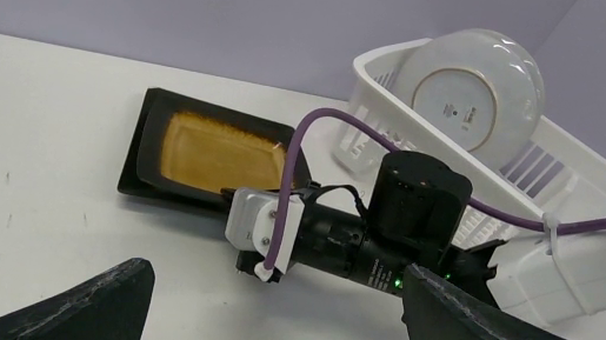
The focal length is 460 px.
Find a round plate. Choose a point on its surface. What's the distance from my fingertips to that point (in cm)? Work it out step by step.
Where the fingertips would meet: at (273, 273), depth ≈ 14.9 cm
Round plate: at (466, 82), depth ≈ 64.6 cm
Ahead = object depth - fingertip depth = 64.6 - 14.9 = 49.7 cm
Right of the fingertips ≈ 25.0 cm
Down from the fingertips ≈ -21.2 cm
Distance = √(ahead² + right² + down²) = √(49.7² + 25.0² + (-21.2)²) = 59.5 cm
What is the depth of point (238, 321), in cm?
43.8
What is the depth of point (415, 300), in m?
0.135
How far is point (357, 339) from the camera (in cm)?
47.7
